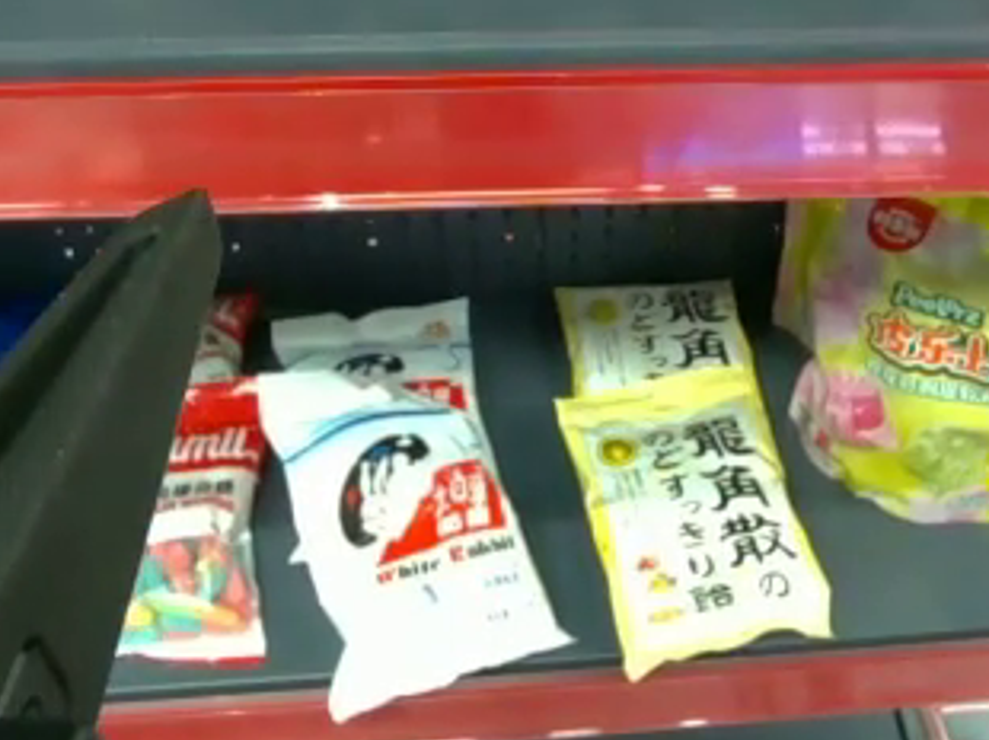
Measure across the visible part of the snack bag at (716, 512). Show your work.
Real size ~ 11.9 cm
Opposite edges: (598, 544), (786, 494)
Apparent size = sqrt((786 - 598)**2 + (544 - 494)**2) = 195 px
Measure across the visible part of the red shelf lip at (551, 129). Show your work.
Real size ~ 3.8 cm
Opposite edges: (550, 68), (553, 202)
Apparent size = sqrt((553 - 550)**2 + (202 - 68)**2) = 134 px
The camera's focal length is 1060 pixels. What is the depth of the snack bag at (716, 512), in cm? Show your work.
Distance from the camera = focal length * real size / apparent size = 1060 * 11.9 / 195 = 64.7 cm
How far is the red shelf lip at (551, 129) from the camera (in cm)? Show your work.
Distance from the camera = focal length * real size / apparent size = 1060 * 3.8 / 134 = 30.1 cm
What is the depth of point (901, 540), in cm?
64.9
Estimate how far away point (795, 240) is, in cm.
70.3
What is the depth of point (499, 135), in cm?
30.0
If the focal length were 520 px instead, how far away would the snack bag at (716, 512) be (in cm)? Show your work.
Distance from the camera = focal length * real size / apparent size = 520 * 11.9 / 195 = 31.7 cm
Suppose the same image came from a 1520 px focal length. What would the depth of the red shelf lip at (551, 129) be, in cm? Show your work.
Distance from the camera = focal length * real size / apparent size = 1520 * 3.8 / 134 = 43.1 cm
